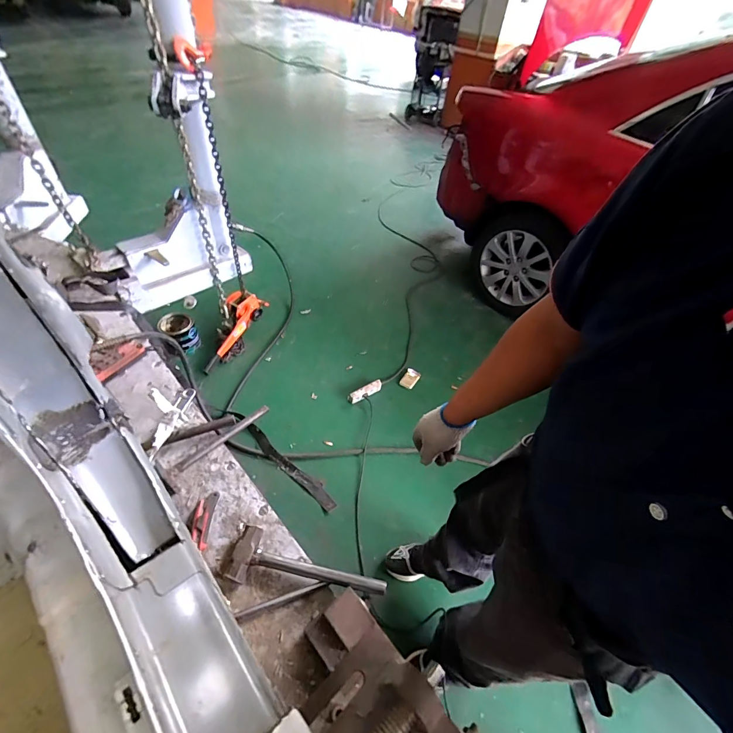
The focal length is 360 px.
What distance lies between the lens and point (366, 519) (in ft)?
4.413

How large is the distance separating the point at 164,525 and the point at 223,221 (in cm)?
150.1

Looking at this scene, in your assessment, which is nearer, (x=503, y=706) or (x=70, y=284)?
(x=503, y=706)

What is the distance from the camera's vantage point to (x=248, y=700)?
0.304 m

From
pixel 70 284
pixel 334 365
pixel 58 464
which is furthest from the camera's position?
pixel 334 365

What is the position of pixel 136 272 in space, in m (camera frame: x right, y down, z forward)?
(-0.941, -0.385, 1.480)

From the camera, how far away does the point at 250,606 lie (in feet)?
2.321

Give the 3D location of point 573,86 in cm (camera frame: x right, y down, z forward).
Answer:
(96.3, -130.1, 168.2)

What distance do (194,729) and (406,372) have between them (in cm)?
158.8

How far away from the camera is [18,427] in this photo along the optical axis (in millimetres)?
312

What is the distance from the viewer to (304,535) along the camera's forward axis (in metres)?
1.274

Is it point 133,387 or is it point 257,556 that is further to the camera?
point 133,387

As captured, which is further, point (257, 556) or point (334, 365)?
point (334, 365)

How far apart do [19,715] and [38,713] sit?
17mm

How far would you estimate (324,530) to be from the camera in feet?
4.270

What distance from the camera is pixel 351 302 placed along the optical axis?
2246mm

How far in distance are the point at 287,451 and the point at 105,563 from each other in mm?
1168

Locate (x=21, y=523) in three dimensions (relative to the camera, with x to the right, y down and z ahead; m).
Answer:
(-0.352, 0.160, 0.369)

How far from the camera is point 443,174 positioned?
210.2 cm

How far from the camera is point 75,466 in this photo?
1.187 ft

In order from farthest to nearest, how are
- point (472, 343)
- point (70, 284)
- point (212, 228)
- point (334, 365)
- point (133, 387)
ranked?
point (472, 343), point (334, 365), point (212, 228), point (70, 284), point (133, 387)

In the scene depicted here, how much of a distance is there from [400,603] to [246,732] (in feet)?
3.277

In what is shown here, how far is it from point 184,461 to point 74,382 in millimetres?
587
